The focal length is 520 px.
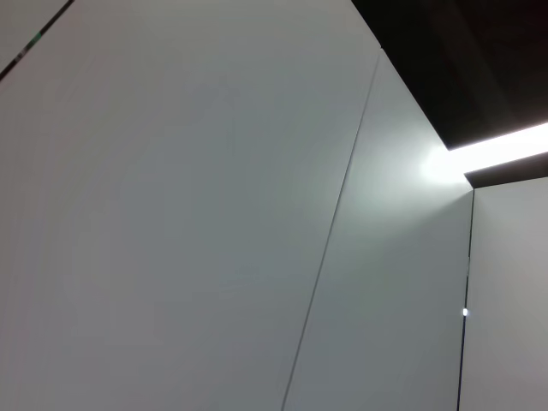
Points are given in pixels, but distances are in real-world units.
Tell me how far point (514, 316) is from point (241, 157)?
0.628 m

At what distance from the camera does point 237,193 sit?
0.550 meters

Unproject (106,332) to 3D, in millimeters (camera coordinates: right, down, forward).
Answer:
(-127, 98, 412)

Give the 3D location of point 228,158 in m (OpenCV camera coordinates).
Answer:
(-0.042, -0.052, 0.551)

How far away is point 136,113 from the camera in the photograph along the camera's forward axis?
47.4 centimetres

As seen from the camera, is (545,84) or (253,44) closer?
(253,44)

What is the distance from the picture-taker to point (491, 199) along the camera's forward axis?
44.49 inches

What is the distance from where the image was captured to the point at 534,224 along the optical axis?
101.5cm

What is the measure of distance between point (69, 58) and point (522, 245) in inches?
34.83

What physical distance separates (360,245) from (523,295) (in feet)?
1.307

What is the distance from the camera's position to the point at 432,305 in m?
0.877

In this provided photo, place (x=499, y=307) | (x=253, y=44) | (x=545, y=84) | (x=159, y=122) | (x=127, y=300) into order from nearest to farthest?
1. (x=127, y=300)
2. (x=159, y=122)
3. (x=253, y=44)
4. (x=499, y=307)
5. (x=545, y=84)

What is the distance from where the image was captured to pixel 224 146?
1.804 feet

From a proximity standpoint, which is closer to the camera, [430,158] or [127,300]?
[127,300]

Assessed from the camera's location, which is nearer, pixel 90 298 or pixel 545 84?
pixel 90 298

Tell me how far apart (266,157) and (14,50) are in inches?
11.05

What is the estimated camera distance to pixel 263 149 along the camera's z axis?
598 millimetres

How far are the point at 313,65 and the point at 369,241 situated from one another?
0.261 meters

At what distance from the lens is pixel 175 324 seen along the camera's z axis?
1.505 feet

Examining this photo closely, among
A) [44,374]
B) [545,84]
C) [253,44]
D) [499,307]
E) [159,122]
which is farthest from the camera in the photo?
[545,84]

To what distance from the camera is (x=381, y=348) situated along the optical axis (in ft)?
2.335

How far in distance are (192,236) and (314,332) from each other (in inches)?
8.03

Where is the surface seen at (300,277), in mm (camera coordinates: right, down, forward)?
(38, 82, 605)
